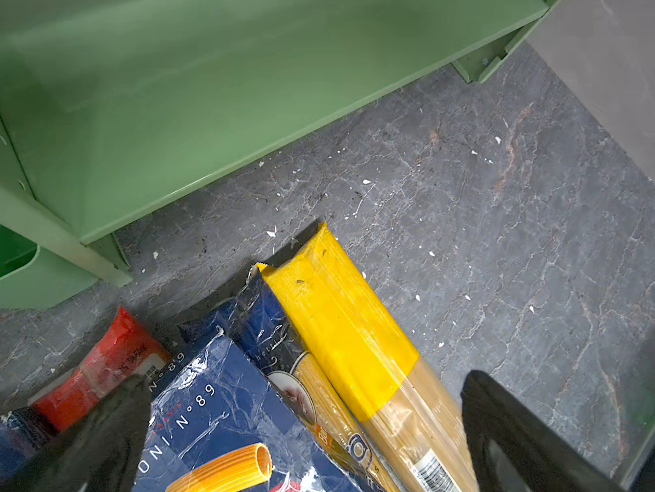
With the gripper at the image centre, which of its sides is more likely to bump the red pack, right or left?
left

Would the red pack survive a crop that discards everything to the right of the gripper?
yes

